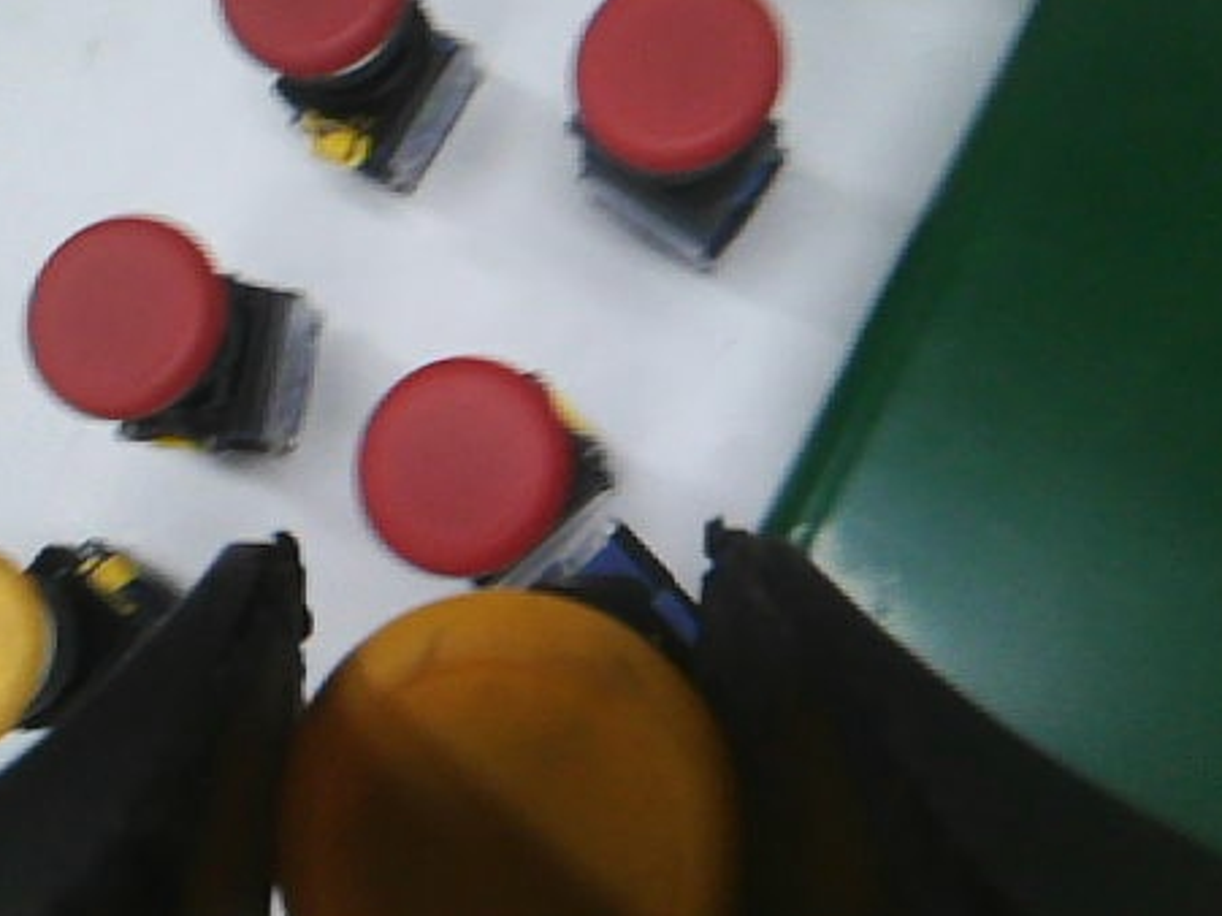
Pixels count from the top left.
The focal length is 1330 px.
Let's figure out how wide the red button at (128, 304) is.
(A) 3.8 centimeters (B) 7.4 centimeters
A
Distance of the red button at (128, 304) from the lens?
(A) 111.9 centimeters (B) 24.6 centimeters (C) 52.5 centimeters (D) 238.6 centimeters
B
